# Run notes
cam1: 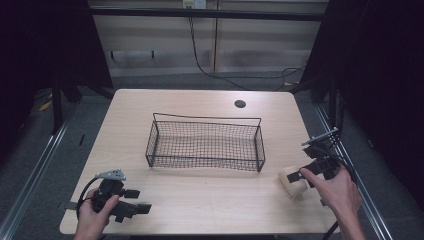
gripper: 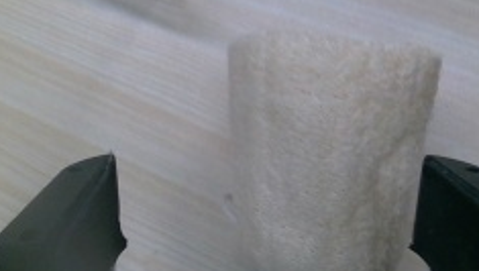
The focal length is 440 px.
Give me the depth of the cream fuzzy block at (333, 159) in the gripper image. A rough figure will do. Approximately 12 cm.
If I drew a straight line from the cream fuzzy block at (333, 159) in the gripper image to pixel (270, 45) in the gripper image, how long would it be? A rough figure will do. Approximately 4 cm.
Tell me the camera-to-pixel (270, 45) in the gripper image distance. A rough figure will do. Approximately 12 cm.
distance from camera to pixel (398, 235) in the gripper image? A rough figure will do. Approximately 13 cm.
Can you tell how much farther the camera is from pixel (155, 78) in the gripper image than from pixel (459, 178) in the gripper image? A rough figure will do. Approximately 11 cm.
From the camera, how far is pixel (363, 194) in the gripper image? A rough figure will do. Approximately 13 cm.
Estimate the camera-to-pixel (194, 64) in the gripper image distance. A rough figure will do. Approximately 20 cm.
